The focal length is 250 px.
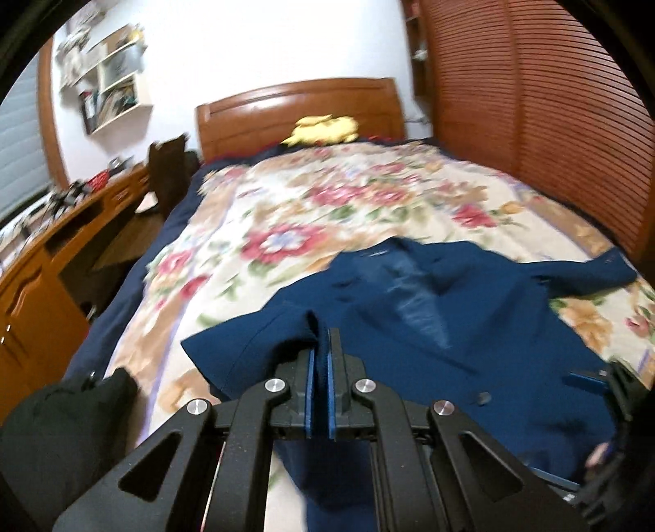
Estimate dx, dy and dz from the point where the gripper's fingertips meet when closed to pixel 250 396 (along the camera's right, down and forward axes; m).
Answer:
(-0.022, 0.004, -0.059)

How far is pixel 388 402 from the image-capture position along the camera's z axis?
0.07 metres

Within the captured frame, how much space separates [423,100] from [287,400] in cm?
194.0

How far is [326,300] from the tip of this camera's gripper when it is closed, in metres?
0.26

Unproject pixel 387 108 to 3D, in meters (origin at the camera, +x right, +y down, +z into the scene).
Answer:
(0.450, -1.142, 1.421)

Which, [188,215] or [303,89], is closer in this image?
[188,215]

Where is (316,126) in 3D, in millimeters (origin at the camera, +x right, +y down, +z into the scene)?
(-29, -874, 1307)

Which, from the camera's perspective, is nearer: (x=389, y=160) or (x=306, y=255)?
(x=306, y=255)

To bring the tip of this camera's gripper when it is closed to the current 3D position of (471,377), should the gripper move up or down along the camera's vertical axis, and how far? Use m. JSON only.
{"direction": "down", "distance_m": 0.094}

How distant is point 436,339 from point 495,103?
1.15 metres

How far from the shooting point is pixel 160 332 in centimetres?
38.2

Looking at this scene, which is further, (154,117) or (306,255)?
(154,117)

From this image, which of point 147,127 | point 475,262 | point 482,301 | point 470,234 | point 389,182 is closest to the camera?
point 482,301

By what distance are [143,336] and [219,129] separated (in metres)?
1.48

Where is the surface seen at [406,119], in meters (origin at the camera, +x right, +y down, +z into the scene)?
(0.630, -1.146, 1.539)

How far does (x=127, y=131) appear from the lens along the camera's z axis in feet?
4.01

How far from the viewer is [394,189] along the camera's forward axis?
78.0 centimetres

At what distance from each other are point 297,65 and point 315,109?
37.4 centimetres

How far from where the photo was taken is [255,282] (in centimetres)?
46.8

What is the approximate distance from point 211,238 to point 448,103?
4.663 feet

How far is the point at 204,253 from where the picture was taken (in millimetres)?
607

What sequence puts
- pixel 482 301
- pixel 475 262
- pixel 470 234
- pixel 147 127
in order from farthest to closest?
pixel 147 127, pixel 470 234, pixel 475 262, pixel 482 301

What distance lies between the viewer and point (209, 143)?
1378 mm

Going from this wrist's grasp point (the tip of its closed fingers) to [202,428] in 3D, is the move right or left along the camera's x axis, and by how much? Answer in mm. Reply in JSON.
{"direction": "left", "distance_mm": 33}

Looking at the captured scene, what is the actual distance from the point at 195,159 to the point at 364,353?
63.89 inches

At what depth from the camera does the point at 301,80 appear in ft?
4.30

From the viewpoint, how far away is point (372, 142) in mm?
1356
